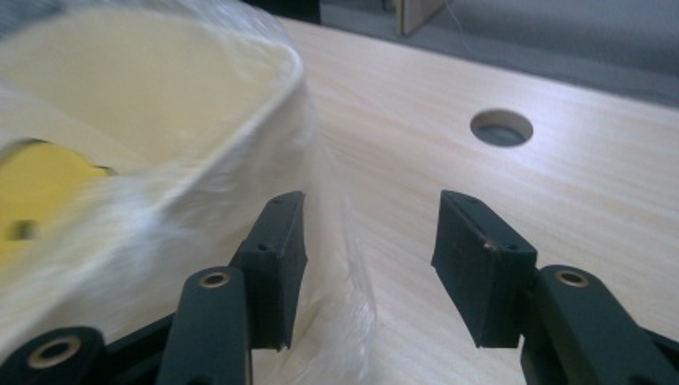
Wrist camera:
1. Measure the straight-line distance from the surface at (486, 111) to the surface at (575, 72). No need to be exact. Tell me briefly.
That's roughly 136cm.
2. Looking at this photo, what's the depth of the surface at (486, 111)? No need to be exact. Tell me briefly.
About 31cm from the camera.
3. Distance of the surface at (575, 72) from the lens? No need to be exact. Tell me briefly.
That's 134cm.
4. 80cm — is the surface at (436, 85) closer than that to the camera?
yes
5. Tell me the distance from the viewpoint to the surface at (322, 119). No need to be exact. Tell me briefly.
It's about 33cm away.
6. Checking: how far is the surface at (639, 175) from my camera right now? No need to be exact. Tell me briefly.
Depth: 24cm.
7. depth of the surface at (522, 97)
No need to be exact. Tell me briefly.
Maybe 31cm.
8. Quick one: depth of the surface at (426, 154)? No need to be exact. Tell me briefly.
28cm.
